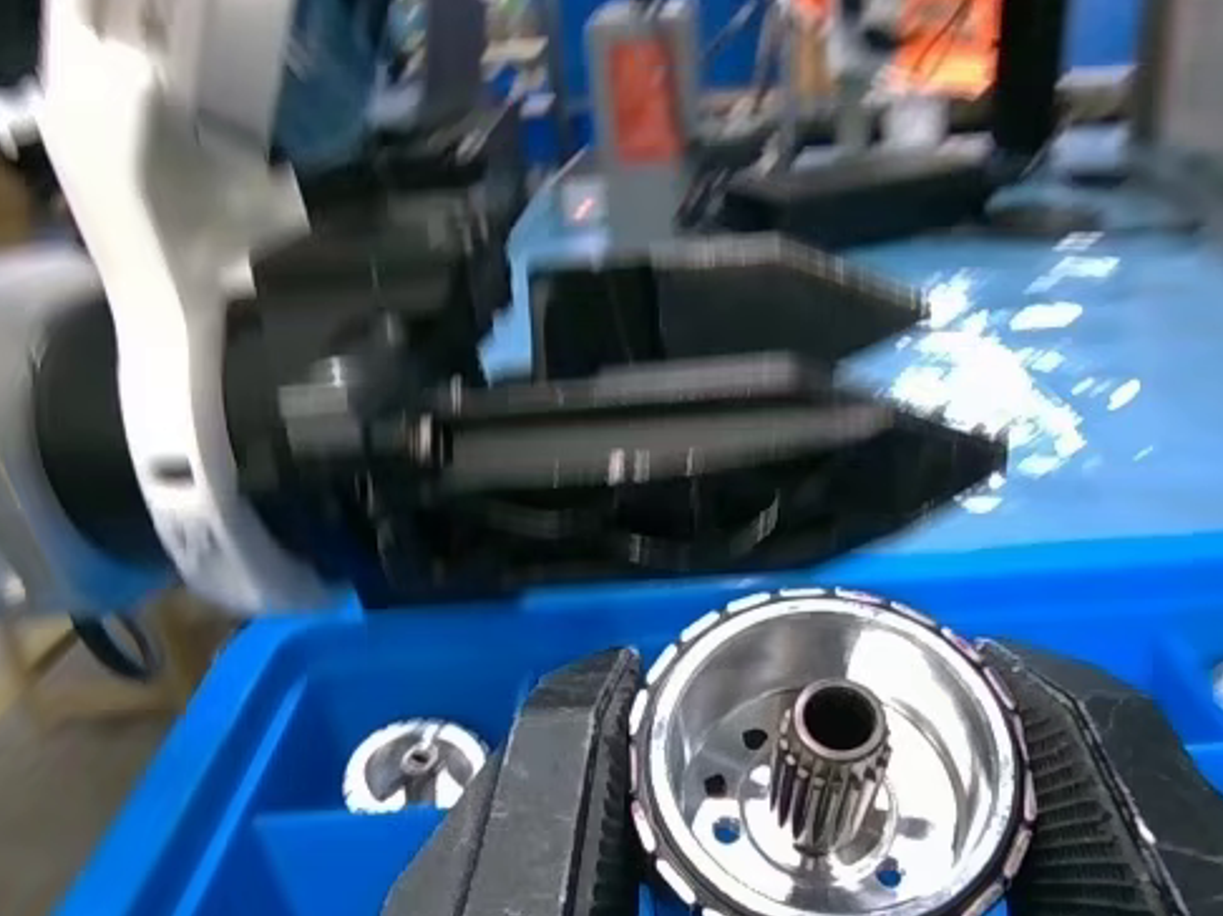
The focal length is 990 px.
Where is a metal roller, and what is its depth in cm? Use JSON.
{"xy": [836, 791], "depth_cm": 7.8}
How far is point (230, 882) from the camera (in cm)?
19.3
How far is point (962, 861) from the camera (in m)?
0.077
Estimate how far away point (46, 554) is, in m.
0.146
